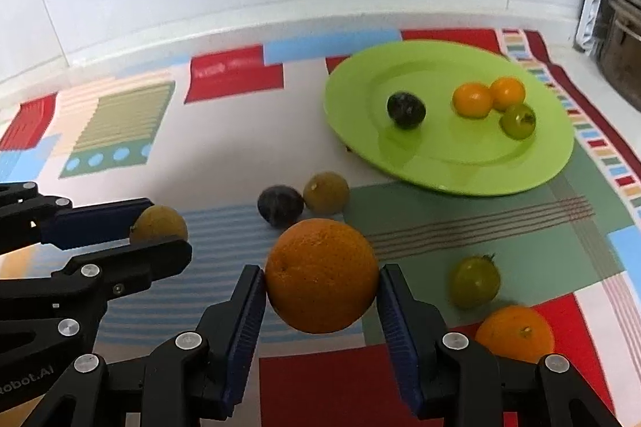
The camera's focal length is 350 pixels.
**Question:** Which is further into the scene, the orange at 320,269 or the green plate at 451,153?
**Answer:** the green plate

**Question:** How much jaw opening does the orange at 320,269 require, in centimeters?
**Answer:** 3.6 centimeters

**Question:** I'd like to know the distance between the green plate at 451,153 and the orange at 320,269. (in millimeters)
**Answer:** 190 millimeters

